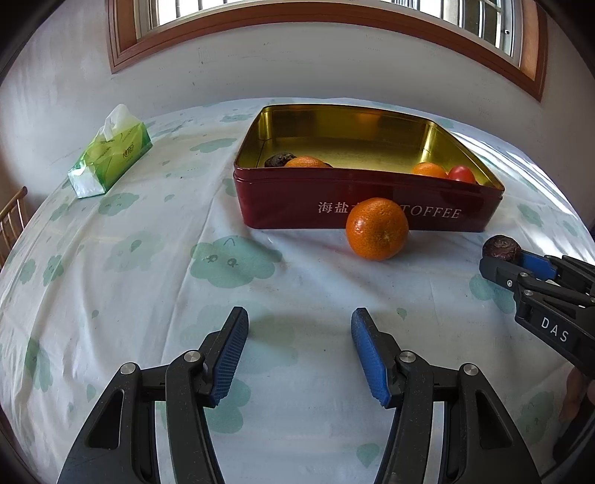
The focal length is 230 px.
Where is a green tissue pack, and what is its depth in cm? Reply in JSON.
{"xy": [122, 140], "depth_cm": 23.7}
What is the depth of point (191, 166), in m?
0.244
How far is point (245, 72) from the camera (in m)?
0.485
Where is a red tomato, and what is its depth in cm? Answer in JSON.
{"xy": [461, 174], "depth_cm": 15.3}
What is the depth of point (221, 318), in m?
0.127
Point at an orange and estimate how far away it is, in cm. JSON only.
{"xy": [376, 229], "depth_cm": 13.0}
